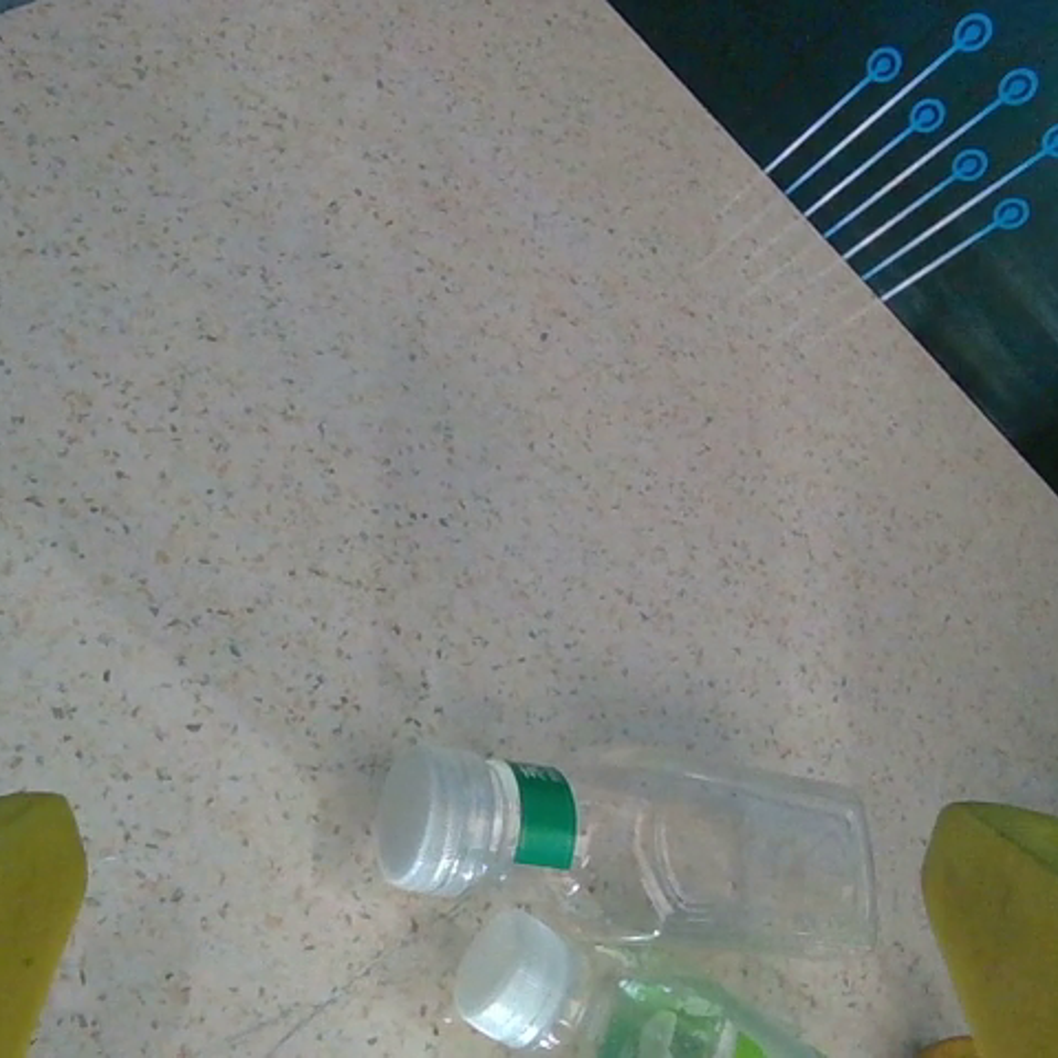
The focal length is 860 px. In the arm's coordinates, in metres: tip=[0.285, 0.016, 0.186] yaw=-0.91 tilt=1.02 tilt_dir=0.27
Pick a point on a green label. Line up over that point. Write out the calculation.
Green label: at (631, 1019)
Spot straight below the gripper: (160, 888)
Error right in the image ≈ 0.133 m
Error up in the image ≈ -0.034 m
Image right, in the arm's axes = (cos(yaw), sin(yaw)) = (cos(-0.91), sin(-0.91)) = (0.614, -0.790)
Image up, in the arm's axes = (-sin(yaw), cos(yaw)) = (0.790, 0.614)
Move = error right · image right + error up · image up = 0.133 · (0.614, -0.790) + (-0.034) · (0.790, 0.614) = (0.055, -0.126) m
Goal = tip + move = (0.285, 0.016) + (0.055, -0.126) = (0.340, -0.110) m
Length of the move = √(0.055² + (-0.126)²) = 0.137 m
Lined up already (within 0.02 m)? 0.137 ≥ 0.02, so no
